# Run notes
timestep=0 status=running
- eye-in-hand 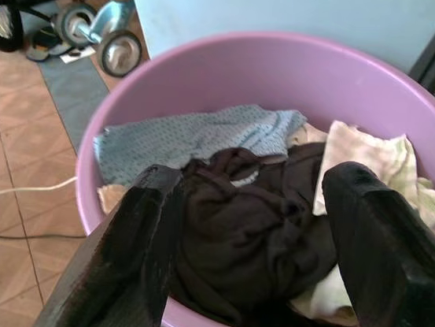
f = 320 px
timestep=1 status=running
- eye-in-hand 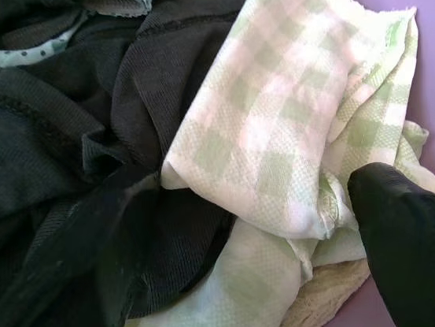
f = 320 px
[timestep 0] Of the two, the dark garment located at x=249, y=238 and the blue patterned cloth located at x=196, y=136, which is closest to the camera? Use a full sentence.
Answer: Comparing the dark garment located at x=249, y=238 with the blue patterned cloth located at x=196, y=136, the nearer to the camera is the dark garment.
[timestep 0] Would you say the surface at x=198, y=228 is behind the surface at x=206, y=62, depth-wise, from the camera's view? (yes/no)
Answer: no
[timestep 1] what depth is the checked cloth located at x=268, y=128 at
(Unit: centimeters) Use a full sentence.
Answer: The range from the camera to the checked cloth located at x=268, y=128 is 9.5 cm.
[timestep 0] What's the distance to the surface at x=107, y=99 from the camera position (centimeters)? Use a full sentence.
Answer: The surface at x=107, y=99 lies at roughly 28.8 cm from the camera.
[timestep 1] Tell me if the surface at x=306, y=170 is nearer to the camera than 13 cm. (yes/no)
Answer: yes
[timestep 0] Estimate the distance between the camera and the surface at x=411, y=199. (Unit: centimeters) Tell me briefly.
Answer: The scene depth at the surface at x=411, y=199 is 25.6 cm.
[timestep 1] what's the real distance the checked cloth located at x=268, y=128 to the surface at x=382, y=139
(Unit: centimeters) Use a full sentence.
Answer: The distance of the checked cloth located at x=268, y=128 from the surface at x=382, y=139 is about 4.9 cm.
